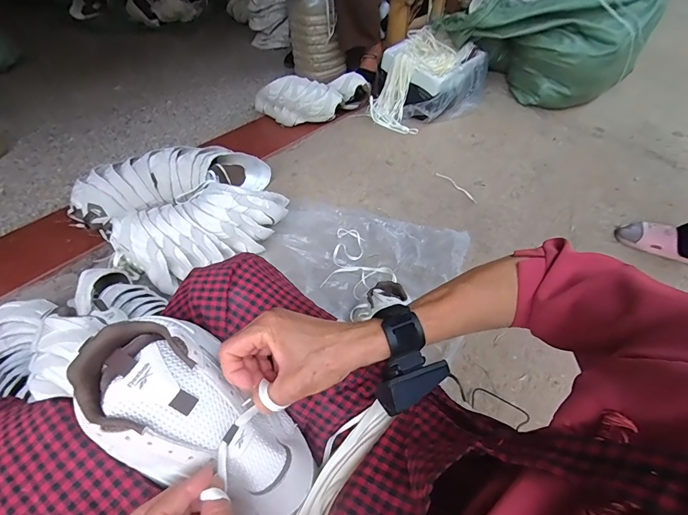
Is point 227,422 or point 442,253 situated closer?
point 227,422

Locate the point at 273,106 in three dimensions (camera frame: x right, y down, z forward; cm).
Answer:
(-23.6, -50.6, 124.7)

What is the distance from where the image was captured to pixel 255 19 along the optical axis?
5.418 ft

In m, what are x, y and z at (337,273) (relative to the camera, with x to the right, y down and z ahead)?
(-0.017, 0.041, 0.938)

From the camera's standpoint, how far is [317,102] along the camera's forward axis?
3.972 ft

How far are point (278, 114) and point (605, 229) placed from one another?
109.2 cm

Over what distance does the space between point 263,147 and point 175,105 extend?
0.393m

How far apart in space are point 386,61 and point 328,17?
0.815ft

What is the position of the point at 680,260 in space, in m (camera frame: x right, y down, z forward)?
(0.932, 0.009, 1.033)

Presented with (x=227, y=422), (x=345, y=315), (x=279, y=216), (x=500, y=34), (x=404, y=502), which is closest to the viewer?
(x=404, y=502)

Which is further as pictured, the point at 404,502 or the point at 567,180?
the point at 567,180

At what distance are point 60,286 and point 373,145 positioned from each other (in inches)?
38.14

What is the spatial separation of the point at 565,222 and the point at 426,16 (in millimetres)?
934

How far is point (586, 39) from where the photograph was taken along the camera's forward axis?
1275 mm

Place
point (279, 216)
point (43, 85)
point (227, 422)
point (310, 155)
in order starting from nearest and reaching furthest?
point (227, 422)
point (279, 216)
point (310, 155)
point (43, 85)

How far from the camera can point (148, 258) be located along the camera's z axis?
0.819m

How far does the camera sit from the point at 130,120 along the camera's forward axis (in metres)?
1.297

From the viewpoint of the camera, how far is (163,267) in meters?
0.828

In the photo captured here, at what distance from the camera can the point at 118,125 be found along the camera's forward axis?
1.272m

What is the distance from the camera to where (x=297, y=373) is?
1.020 feet

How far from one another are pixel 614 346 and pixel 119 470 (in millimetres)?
395

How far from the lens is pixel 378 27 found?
4.621 ft

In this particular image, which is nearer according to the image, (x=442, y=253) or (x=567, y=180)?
(x=442, y=253)
